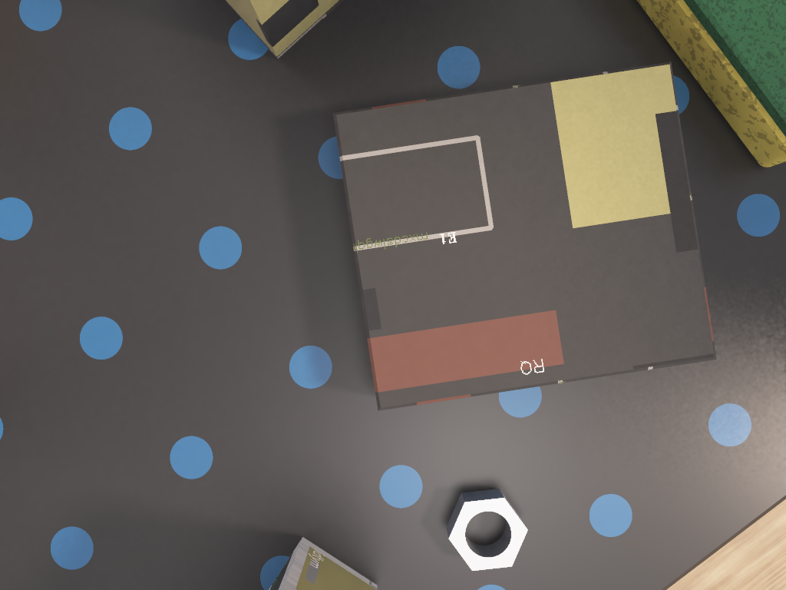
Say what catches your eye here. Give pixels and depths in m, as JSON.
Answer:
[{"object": "nut", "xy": [493, 551], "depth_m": 0.212}]

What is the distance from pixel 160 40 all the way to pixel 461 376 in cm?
13.1

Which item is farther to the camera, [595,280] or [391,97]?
[391,97]

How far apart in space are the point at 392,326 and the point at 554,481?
7.1 cm

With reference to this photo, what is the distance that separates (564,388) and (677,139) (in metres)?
0.08

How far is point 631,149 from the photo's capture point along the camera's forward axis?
0.19 m

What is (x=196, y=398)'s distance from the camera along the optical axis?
219 millimetres

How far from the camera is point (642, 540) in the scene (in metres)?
0.22

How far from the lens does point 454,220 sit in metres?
0.19

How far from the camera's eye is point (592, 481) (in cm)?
21.9

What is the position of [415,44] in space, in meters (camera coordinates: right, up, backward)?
(0.007, 0.073, -0.219)

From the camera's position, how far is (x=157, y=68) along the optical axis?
0.22 metres

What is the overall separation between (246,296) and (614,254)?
0.341ft

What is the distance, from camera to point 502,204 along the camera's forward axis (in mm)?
192

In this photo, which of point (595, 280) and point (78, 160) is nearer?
point (595, 280)

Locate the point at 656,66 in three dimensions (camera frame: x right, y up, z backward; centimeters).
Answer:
(6.8, 5.9, -19.2)

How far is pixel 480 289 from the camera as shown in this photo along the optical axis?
0.630 ft
